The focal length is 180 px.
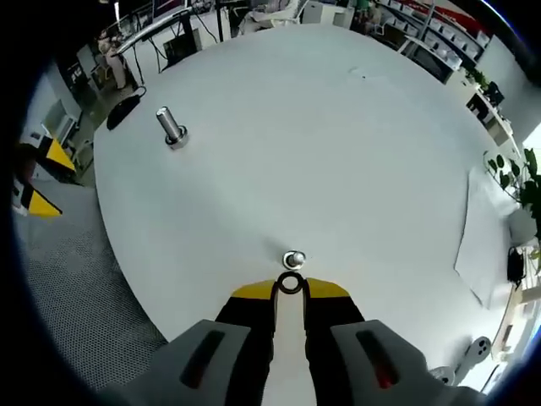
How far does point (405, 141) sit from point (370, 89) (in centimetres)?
15.2

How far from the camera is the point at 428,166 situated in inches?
9.05

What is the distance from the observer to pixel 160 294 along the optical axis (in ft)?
0.494

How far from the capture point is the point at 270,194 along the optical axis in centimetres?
20.1

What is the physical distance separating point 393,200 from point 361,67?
39.1 cm

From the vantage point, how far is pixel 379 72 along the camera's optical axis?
1.138ft

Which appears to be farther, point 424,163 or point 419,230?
point 424,163

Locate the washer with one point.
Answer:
(290, 283)

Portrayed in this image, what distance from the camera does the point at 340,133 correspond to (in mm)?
239

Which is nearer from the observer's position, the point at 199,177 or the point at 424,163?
the point at 199,177

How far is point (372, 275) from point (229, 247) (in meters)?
0.159

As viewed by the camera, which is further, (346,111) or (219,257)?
(346,111)

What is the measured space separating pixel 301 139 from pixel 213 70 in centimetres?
30.3

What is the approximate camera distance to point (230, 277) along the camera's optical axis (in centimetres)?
16.6

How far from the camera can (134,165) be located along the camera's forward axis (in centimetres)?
21.3

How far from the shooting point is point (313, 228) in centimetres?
18.8

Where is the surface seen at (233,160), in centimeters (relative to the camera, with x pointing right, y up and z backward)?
(-6.3, 5.2, -21.6)

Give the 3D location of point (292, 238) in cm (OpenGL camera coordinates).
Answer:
(0.9, -3.8, -18.3)
